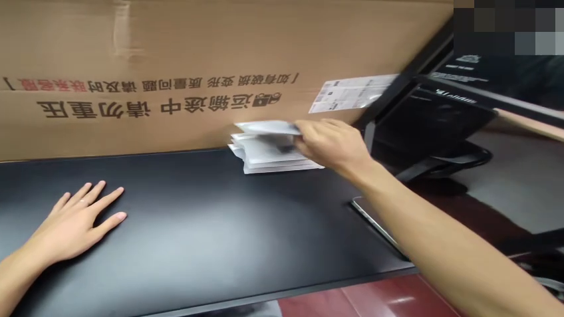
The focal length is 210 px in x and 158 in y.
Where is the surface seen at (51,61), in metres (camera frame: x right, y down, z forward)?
(-0.308, -0.186, 0.203)

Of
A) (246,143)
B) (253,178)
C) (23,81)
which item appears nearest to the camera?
(23,81)

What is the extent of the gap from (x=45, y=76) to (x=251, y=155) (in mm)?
404

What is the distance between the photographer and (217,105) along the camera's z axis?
0.417 meters

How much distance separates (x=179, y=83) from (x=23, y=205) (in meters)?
0.548

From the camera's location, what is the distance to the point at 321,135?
406mm

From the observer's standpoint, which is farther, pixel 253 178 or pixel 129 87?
pixel 253 178

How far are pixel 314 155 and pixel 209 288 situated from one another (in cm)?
32.3

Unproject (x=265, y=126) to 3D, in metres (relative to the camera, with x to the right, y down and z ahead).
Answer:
(-0.033, -0.084, 0.447)

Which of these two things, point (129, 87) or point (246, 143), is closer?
point (129, 87)

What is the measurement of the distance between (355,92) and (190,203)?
19.51 inches

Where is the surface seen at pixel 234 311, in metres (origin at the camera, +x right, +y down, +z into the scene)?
(-0.081, 0.367, 0.381)

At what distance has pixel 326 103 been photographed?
0.578 meters

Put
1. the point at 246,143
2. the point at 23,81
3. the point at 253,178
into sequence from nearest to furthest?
the point at 23,81, the point at 246,143, the point at 253,178

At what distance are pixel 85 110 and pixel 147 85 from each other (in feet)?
0.425

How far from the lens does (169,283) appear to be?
26.4cm

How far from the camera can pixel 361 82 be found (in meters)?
0.570

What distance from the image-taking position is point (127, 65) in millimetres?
254

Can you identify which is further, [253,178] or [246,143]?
[253,178]

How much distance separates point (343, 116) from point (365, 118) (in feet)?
0.170

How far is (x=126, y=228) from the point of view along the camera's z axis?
28.8 centimetres

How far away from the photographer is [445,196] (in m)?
2.655

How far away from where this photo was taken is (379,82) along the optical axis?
0.600 metres
